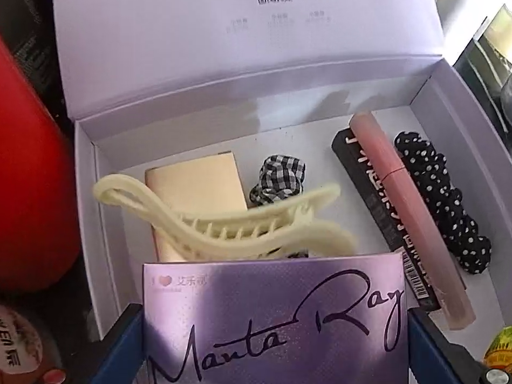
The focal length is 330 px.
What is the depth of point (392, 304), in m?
0.103
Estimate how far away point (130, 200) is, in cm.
12.4
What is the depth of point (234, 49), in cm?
14.5
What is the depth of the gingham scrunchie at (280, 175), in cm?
17.2
